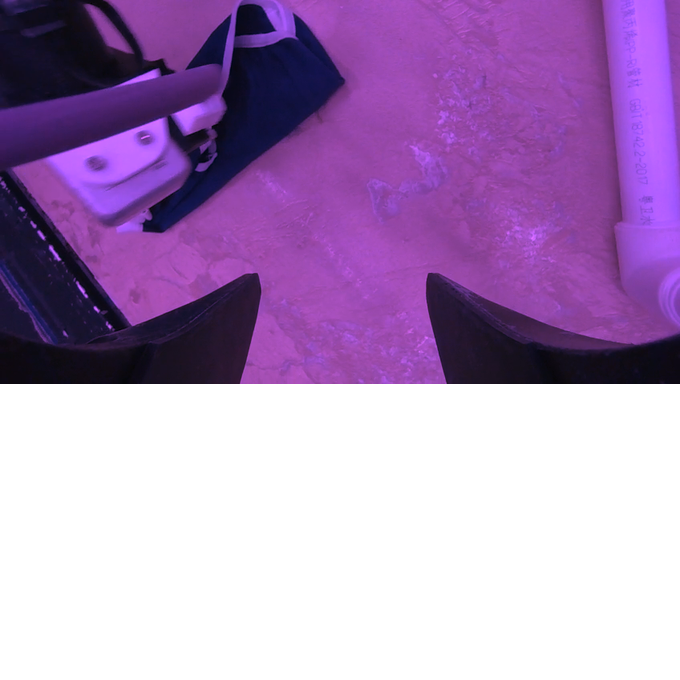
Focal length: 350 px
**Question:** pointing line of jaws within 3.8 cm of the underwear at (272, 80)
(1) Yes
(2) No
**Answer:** 2

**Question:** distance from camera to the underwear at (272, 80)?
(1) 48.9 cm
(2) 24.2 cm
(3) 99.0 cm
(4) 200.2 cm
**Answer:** 2

